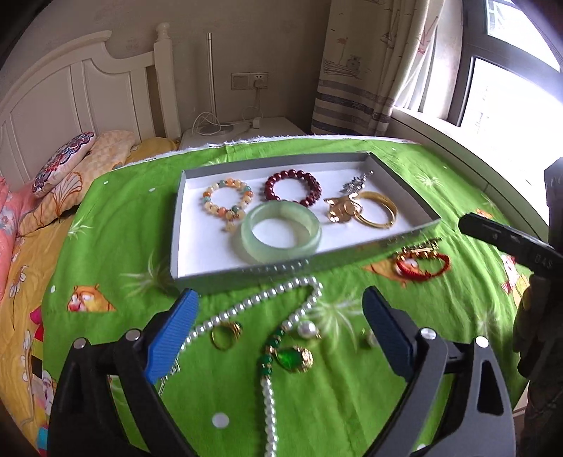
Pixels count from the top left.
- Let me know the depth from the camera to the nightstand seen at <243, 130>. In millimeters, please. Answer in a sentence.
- Along the camera's viewing axis, the nightstand seen at <243, 130> is 827 mm out.
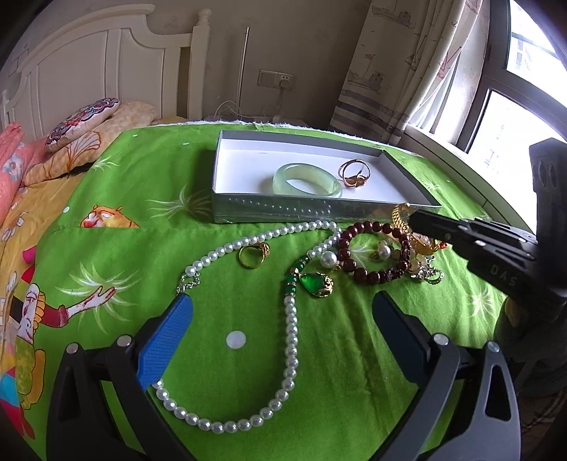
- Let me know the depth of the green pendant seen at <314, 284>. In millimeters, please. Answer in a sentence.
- Along the camera's viewing axis, the green pendant seen at <314, 284> is 159 mm out.
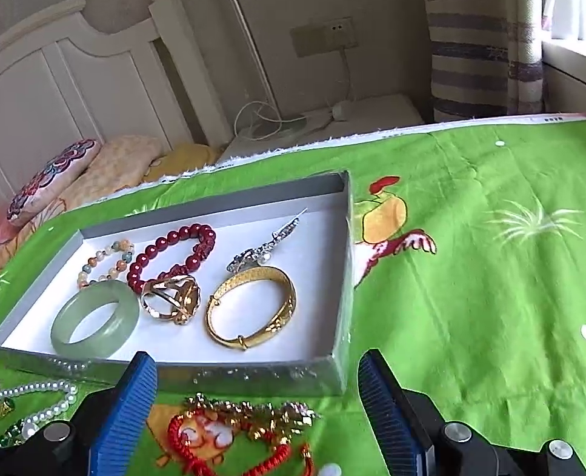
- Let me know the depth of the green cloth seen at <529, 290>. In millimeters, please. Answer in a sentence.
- Along the camera's viewing axis, the green cloth seen at <529, 290> is 177 mm out.
